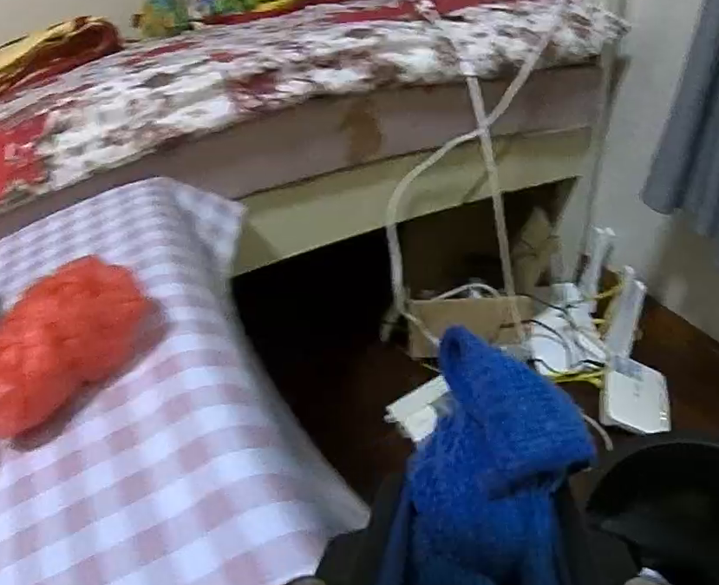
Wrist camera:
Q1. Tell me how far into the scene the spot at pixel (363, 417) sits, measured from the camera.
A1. approximately 77 centimeters

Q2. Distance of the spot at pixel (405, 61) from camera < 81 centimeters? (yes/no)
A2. yes

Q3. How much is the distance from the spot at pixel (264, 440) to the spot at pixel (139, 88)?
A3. approximately 46 centimeters

